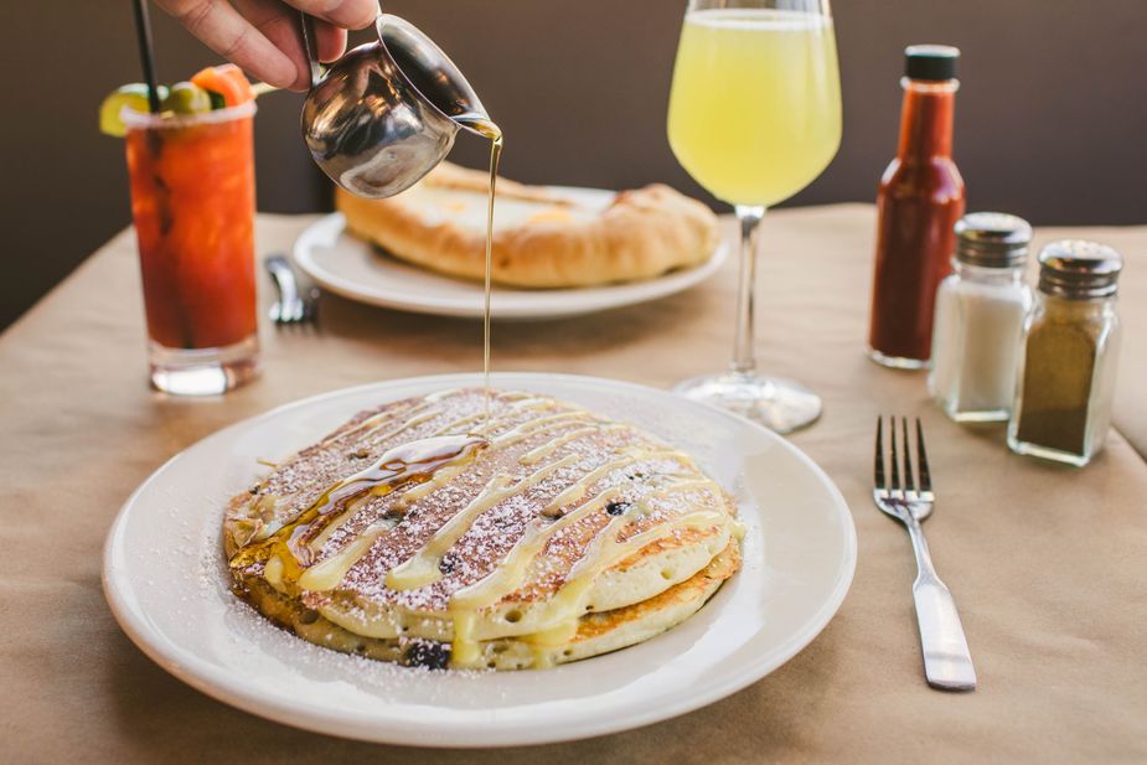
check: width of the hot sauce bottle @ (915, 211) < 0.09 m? yep
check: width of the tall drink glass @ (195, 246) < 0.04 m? nope
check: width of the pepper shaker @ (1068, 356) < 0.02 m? nope
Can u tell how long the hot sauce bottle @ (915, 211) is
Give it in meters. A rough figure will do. 0.17 m
